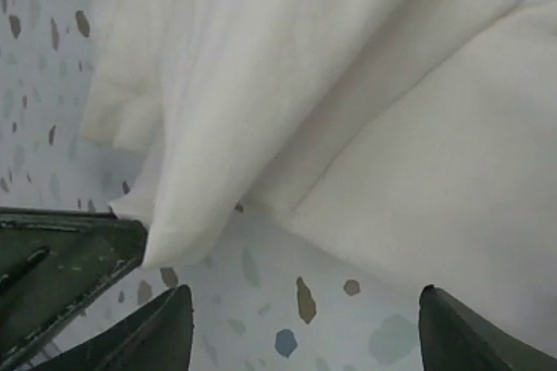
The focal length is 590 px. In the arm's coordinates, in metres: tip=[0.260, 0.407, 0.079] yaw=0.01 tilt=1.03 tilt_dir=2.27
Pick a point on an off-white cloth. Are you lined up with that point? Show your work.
Off-white cloth: pixel (488, 81)
Where the gripper would land, going straight down: (448, 267)
Gap right in the image ≈ 0.014 m
Gap up in the image ≈ 0.058 m
Image right, in the arm's axes = (cos(yaw), sin(yaw)) = (cos(0.01), sin(0.01)) = (1.000, 0.010)
Image up, in the arm's axes = (-sin(yaw), cos(yaw)) = (-0.010, 1.000)
Move = gap right × image right + gap up × image up = 0.014 × (1.000, 0.010) + 0.058 × (-0.010, 1.000) = (0.013, 0.058) m
Target = tip + move = (0.260, 0.407) + (0.013, 0.058) = (0.273, 0.465) m
Distance to move = √(0.013² + 0.058²) = 0.059 m
Lined up (within 0.02 m)? 0.059 ≥ 0.02, so no
